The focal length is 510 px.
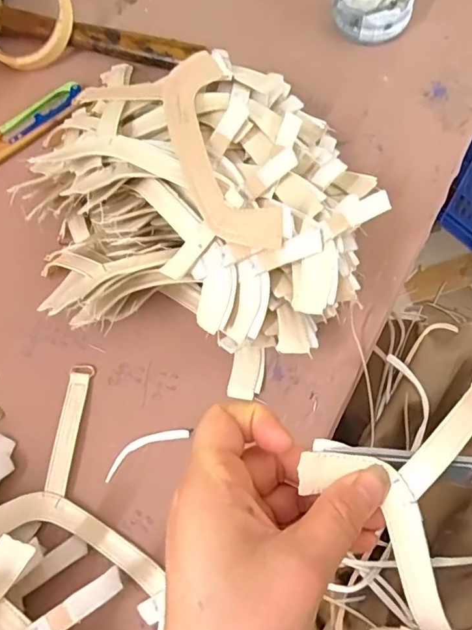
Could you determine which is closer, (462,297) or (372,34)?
(372,34)

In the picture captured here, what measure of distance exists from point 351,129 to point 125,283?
0.239m

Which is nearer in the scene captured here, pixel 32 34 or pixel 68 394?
pixel 68 394

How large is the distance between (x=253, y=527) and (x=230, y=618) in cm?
3.2

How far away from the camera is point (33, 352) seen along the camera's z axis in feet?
1.259

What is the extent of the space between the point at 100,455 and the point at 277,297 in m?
0.163

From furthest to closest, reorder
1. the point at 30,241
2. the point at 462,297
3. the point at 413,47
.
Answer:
the point at 462,297 > the point at 413,47 > the point at 30,241

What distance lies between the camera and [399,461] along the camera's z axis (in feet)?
0.733

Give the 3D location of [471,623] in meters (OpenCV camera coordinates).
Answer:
(0.139, 0.182, 0.292)

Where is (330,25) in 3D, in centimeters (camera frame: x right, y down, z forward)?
(8.7, -26.5, 46.6)

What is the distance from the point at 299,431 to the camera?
1.110ft

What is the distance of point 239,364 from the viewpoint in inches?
14.22

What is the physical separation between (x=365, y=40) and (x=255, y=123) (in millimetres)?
179

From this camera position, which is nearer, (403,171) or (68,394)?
(68,394)

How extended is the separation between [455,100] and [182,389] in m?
0.334

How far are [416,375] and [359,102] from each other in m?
0.239

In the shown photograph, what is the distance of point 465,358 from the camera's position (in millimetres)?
406

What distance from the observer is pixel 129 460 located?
0.347 m

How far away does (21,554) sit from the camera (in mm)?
280

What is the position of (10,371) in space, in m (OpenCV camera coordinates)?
(-0.166, 0.042, 0.379)

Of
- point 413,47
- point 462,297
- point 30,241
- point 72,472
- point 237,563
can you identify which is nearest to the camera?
point 237,563

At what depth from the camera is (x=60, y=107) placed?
1.499ft

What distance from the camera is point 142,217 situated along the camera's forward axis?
0.343m
